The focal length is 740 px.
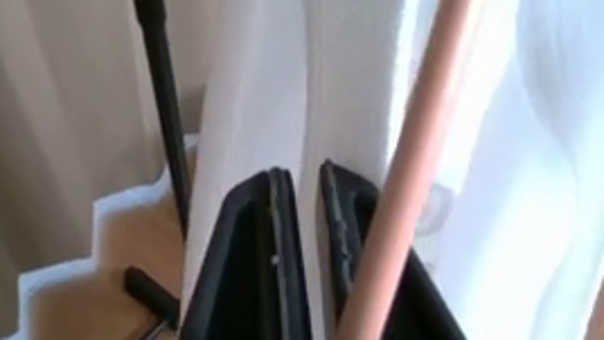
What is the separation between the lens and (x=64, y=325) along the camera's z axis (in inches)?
48.36

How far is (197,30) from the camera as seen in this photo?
3.988 feet

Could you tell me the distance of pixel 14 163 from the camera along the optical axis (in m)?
1.007

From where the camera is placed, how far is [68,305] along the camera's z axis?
4.101ft

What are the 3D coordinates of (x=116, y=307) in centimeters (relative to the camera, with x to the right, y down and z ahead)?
(-32.8, 24.0, 125.0)

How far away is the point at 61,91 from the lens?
1012 mm

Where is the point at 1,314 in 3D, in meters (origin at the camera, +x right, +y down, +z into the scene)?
(-0.498, 0.237, 1.161)

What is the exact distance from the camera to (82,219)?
1235mm

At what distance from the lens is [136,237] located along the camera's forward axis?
4.361 feet

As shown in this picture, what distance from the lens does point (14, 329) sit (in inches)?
48.00

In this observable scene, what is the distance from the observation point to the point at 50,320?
4.039 feet
